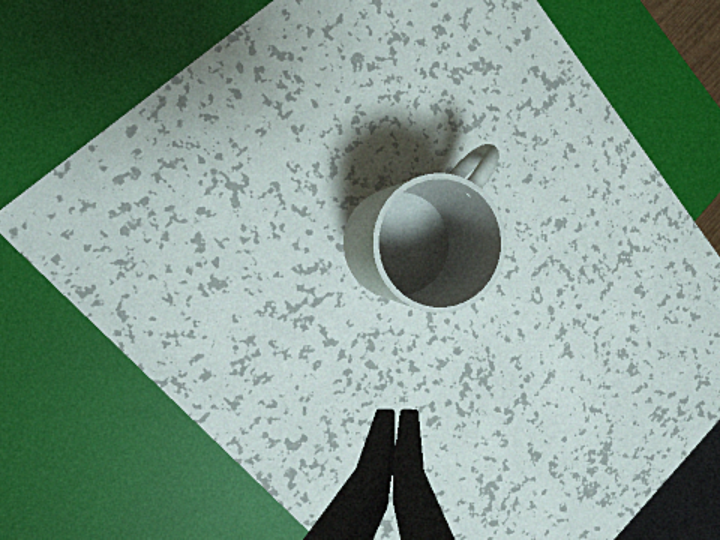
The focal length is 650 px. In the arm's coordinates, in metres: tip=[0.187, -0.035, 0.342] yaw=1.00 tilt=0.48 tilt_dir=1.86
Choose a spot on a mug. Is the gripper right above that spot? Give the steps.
Mug: at (431, 237)
Spot straight below the gripper: (290, 310)
Offset right in the picture: about 0.092 m
Offset up in the picture: about 0.048 m
Picture right, in the arm's axes = (cos(yaw), sin(yaw)) = (cos(1.00), sin(1.00)) = (0.540, 0.841)
Picture up, in the arm's axes = (-sin(yaw), cos(yaw)) = (-0.841, 0.540)
Move = offset right * picture right + offset up * picture up = 0.092 * (0.540, 0.841) + 0.048 * (-0.841, 0.540) = (0.009, 0.103) m
New position = tip + move = (0.187, -0.035) + (0.009, 0.103) = (0.196, 0.068) m
Distance to move = sqrt(0.009^2 + 0.103^2) = 0.103 m
Lined up (within 0.02 m)? 0.103 >= 0.02, so no
